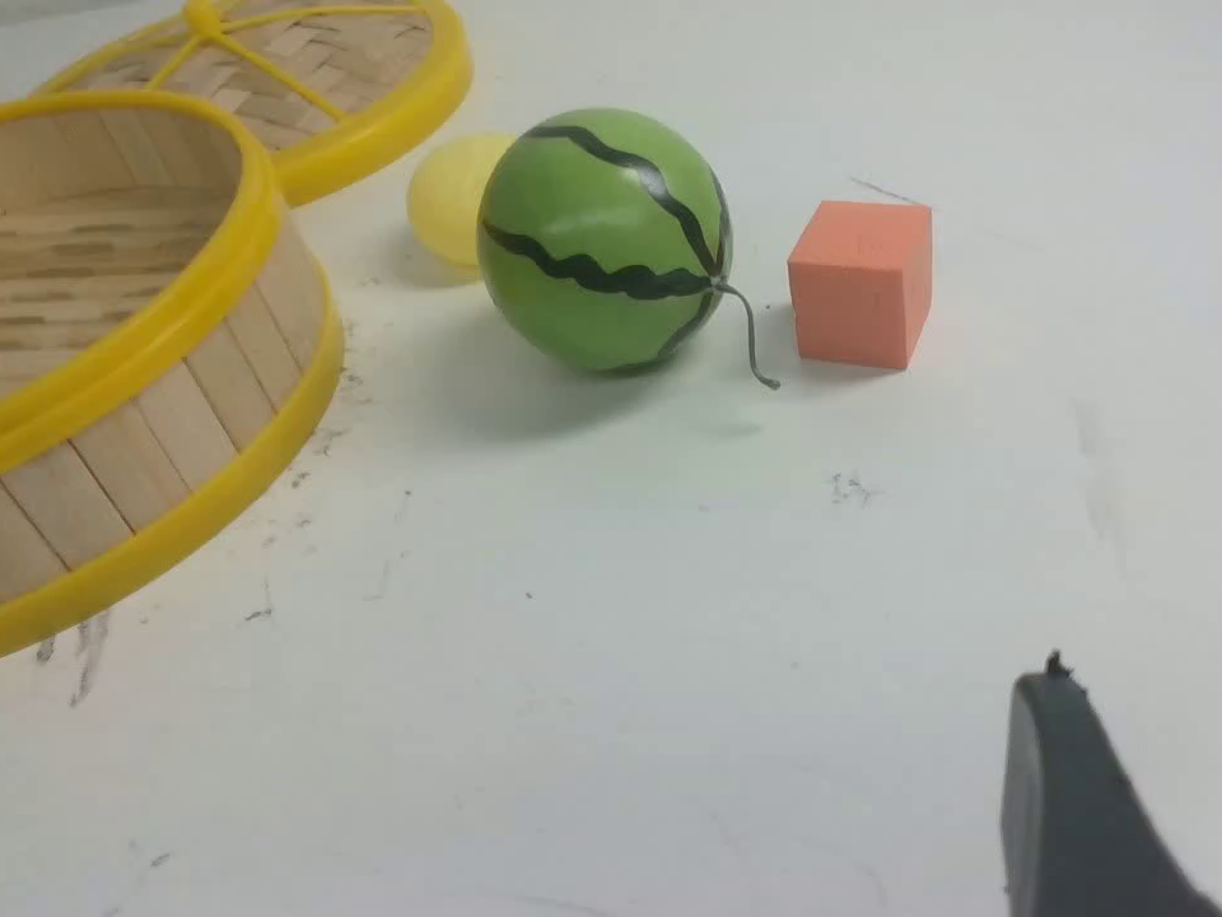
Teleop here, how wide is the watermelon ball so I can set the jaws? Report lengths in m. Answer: 0.074 m
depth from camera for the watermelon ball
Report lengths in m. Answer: 0.318 m
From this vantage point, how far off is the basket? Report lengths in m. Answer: 0.316 m
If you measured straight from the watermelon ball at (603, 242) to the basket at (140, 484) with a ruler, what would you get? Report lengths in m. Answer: 0.142 m
